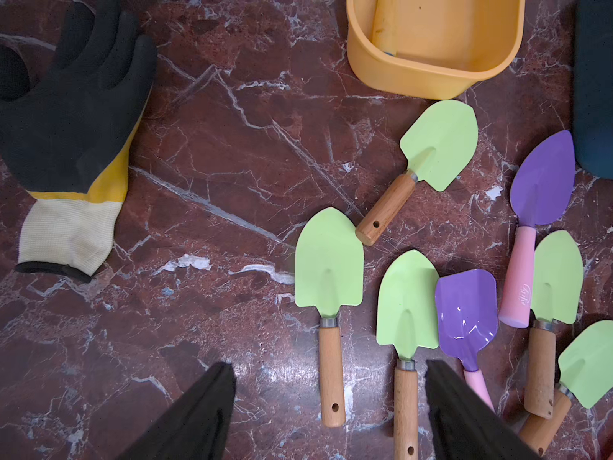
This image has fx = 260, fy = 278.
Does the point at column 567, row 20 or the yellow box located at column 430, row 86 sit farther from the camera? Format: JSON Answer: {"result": "point at column 567, row 20"}
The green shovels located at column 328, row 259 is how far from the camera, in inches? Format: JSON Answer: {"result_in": 10.6}
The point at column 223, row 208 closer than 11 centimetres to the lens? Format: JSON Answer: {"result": false}
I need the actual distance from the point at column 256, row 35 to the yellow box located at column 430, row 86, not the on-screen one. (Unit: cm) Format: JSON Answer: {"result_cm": 19.0}
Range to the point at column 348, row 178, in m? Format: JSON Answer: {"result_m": 0.277}
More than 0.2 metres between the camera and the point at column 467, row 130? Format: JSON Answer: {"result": true}
